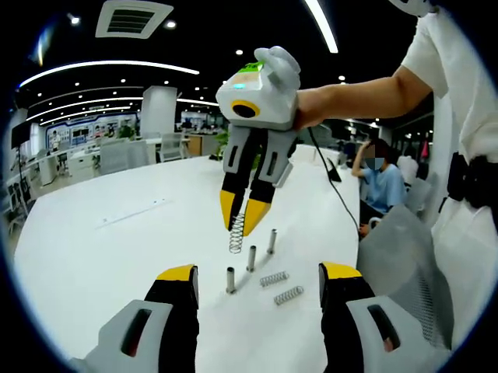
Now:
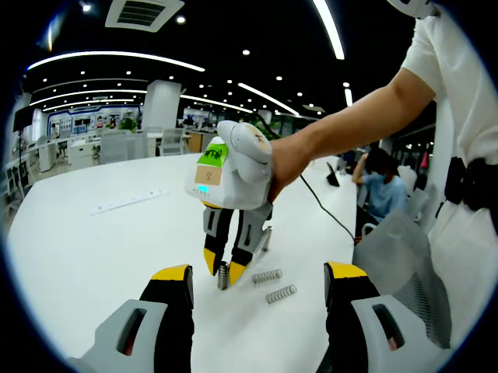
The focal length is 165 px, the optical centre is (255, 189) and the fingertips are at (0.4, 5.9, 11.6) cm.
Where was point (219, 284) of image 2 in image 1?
[227, 288]
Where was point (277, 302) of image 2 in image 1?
[286, 303]
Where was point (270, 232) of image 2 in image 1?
[275, 235]
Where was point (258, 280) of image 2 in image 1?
[266, 282]
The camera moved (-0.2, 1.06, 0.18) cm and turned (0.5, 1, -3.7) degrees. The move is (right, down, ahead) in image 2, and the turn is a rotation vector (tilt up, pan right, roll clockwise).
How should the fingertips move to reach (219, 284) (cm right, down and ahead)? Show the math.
Match in image 1: (227, 288)
Lens distortion: too large to triangulate
Depth by eye ≈ 22.3 cm
Right of the camera ≈ -5.6 cm
Down from the camera ≈ 14.8 cm
From the fingertips = (right, down, depth) − fingertips = (-5.6, 14.8, 22.3) − (0.4, 5.9, 11.6) = (-6.0, 8.9, 10.7) cm
Between the fingers? no
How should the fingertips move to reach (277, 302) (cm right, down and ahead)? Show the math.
Match in image 1: (286, 303)
Lens distortion: too large to triangulate
Depth by eye ≈ 21.6 cm
Right of the camera ≈ 3.6 cm
Down from the camera ≈ 18.1 cm
From the fingertips = (right, down, depth) − fingertips = (3.6, 18.1, 21.6) − (0.4, 5.9, 11.6) = (3.2, 12.2, 10.0) cm
Between the fingers? no
